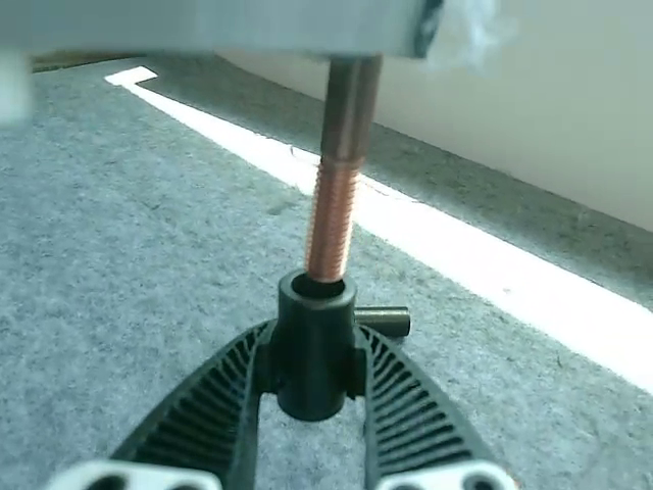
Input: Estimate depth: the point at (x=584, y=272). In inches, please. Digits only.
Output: 13.9
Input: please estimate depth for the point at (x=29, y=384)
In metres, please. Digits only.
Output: 0.230
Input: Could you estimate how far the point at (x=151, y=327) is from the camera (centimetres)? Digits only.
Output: 26.8
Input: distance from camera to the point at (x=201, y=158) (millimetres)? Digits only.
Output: 438
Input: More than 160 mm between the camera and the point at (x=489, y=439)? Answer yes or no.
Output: yes
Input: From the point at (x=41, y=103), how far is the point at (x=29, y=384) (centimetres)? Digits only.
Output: 39.1
